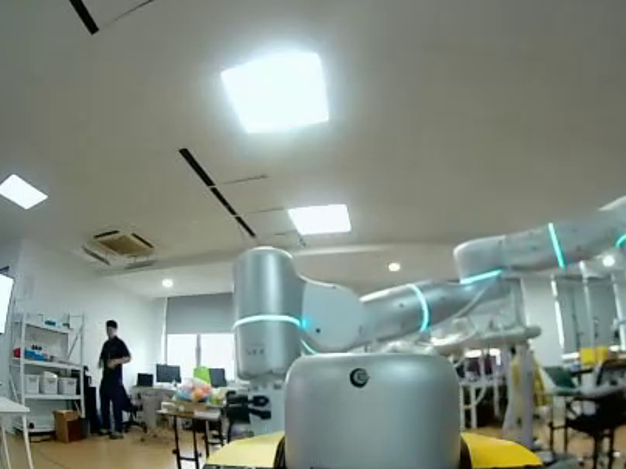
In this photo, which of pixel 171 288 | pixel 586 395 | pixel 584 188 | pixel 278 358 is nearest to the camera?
pixel 278 358

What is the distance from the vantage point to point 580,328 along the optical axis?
11.123 feet

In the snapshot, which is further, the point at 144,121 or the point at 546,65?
the point at 144,121

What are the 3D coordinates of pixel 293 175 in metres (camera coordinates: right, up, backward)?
(-0.179, 0.518, -2.859)

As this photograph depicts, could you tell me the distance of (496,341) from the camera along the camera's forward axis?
1.723 meters

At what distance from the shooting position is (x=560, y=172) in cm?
240.1

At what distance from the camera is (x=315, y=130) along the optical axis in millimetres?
2325

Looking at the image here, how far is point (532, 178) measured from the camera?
258.4cm

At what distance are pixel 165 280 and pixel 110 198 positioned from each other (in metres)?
2.296

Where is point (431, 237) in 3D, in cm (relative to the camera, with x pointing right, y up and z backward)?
(146.8, -1.5, -391.8)

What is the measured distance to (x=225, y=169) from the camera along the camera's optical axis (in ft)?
8.928

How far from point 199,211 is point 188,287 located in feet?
7.429

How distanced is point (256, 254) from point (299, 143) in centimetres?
210.2

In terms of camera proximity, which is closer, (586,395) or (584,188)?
(586,395)

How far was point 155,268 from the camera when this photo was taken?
14.648ft

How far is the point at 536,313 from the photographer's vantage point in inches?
154.00

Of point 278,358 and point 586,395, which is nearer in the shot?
point 278,358

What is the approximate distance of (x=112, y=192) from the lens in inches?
110.57

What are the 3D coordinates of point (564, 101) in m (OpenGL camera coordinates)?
(1.656, 1.056, -1.673)

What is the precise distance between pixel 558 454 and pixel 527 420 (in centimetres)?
35.4

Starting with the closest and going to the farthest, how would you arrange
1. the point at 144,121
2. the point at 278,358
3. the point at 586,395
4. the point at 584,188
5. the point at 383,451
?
the point at 383,451, the point at 278,358, the point at 586,395, the point at 144,121, the point at 584,188

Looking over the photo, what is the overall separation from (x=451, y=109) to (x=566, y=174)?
148.9cm

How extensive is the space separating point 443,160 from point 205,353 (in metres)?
4.515
